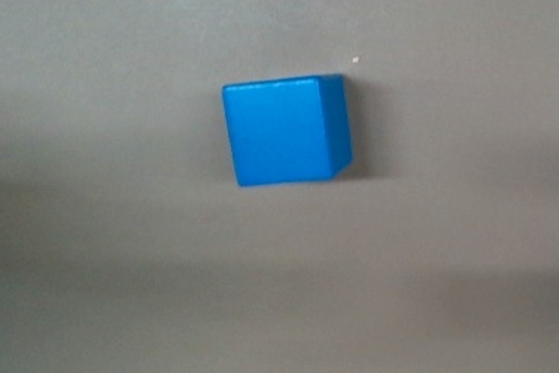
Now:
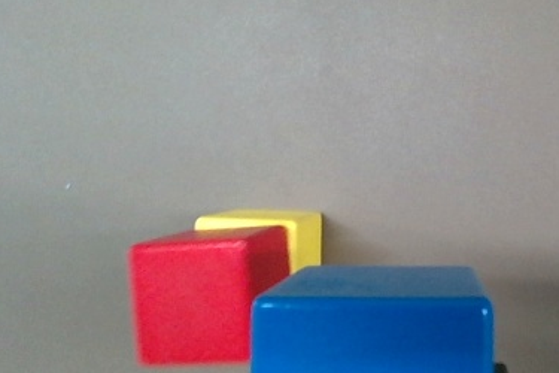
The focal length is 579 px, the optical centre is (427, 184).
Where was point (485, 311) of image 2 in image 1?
moved
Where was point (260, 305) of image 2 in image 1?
moved
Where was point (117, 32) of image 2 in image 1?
out of view
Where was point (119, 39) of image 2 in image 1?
out of view
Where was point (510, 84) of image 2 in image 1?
out of view
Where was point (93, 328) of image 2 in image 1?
out of view
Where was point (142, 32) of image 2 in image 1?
out of view
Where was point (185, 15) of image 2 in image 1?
out of view
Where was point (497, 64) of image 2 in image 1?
out of view
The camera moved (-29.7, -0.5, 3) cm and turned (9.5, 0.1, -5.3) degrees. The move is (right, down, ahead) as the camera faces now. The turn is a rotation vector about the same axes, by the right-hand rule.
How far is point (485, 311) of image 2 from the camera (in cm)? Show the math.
Match in image 1: it moved, so can't triangulate
Depth by eye ≈ 11.7 cm
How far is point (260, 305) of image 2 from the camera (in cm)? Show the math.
Match in image 1: it moved, so can't triangulate
Depth by eye ≈ 11.9 cm
